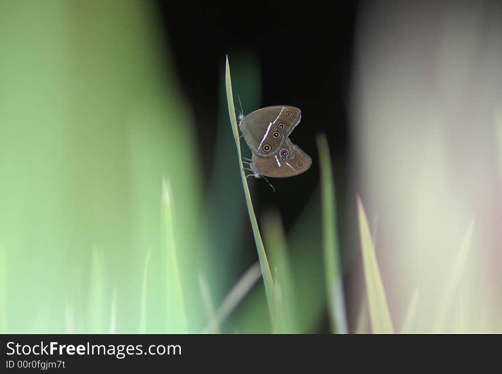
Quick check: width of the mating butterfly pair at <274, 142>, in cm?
3.4

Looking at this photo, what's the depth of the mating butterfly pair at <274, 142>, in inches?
10.9

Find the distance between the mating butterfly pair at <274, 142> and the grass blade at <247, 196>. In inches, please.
1.1

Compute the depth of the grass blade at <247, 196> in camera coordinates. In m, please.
0.269

